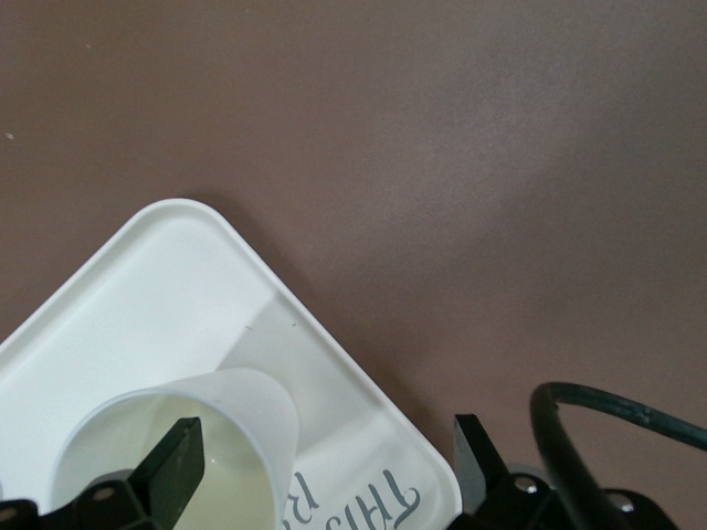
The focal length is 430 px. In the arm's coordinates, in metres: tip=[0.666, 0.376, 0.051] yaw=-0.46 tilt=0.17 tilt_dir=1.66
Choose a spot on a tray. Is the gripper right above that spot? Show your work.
Tray: pixel (175, 300)
Going straight down, the gripper lands at: (342, 389)
Error right in the picture ≈ -0.085 m
Error up in the picture ≈ 0.045 m
Picture right, in the arm's axes = (cos(yaw), sin(yaw)) = (cos(-0.46), sin(-0.46)) = (0.896, -0.444)
Picture up, in the arm's axes = (-sin(yaw), cos(yaw)) = (0.444, 0.896)
Move = error right * picture right + error up * picture up = -0.085 * (0.896, -0.444) + 0.045 * (0.444, 0.896) = (-0.056, 0.078) m
Goal = tip + move = (0.666, 0.376) + (-0.056, 0.078) = (0.610, 0.454) m
Length of the move = sqrt((-0.056)^2 + 0.078^2) = 0.096 m
Lined up (within 0.02 m)? 0.096 >= 0.02, so no
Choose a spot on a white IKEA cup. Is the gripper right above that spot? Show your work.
White IKEA cup: pixel (246, 411)
Going straight down, the gripper lands at: (342, 389)
Error right in the picture ≈ -0.028 m
Error up in the picture ≈ 0.007 m (as if seen from straight overhead; perspective puts the point's pixel below the landing spot)
Picture right, in the arm's axes = (cos(yaw), sin(yaw)) = (cos(-0.46), sin(-0.46)) = (0.896, -0.444)
Picture up, in the arm's axes = (-sin(yaw), cos(yaw)) = (0.444, 0.896)
Move = error right * picture right + error up * picture up = -0.028 * (0.896, -0.444) + 0.007 * (0.444, 0.896) = (-0.022, 0.019) m
Goal = tip + move = (0.666, 0.376) + (-0.022, 0.019) = (0.644, 0.395) m
Length of the move = sqrt((-0.022)^2 + 0.019^2) = 0.029 m
Lined up (within 0.02 m)? 0.029 >= 0.02, so no
